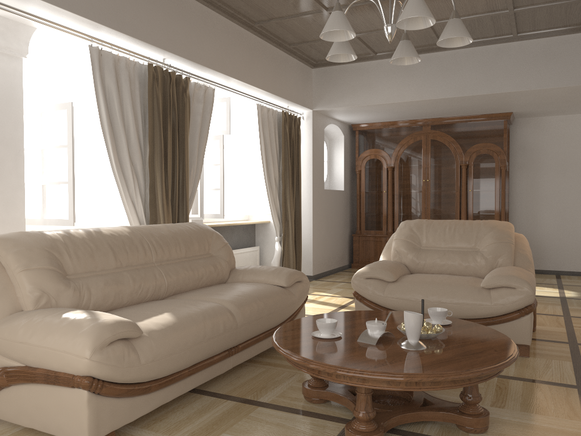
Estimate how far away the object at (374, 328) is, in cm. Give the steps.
Edges: (390, 311), (374, 344)
Physical size ≈ 17.4 cm
Size in pixels = √((390 − 374)² + (344 − 311)²) = 37 px
Focal length ≈ 500 px
Depth = focal length × physical size ÷ size in pixels = 500 × 17.4 ÷ 37 = 235.1 cm
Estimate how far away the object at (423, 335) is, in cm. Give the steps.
Edges: (397, 329), (445, 330)
Physical size ≈ 23.2 cm
Size in pixels = √((445 − 397)² + (330 − 329)²) = 48 px
Depth = focal length × physical size ÷ size in pixels = 500 × 23.2 ÷ 48 = 241.7 cm
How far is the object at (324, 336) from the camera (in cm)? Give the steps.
Edges: (311, 334), (341, 335)
Physical size ≈ 14.8 cm
Size in pixels = √((341 − 311)² + (335 − 334)²) = 30 px
Depth = focal length × physical size ÷ size in pixels = 500 × 14.8 ÷ 30 = 246.7 cm
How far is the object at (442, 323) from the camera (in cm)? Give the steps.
Edges: (424, 321), (452, 323)
Physical size ≈ 15.0 cm
Size in pixels = √((452 − 424)² + (323 − 321)²) = 28 px
Depth = focal length × physical size ÷ size in pixels = 500 × 15.0 ÷ 28 = 267.9 cm
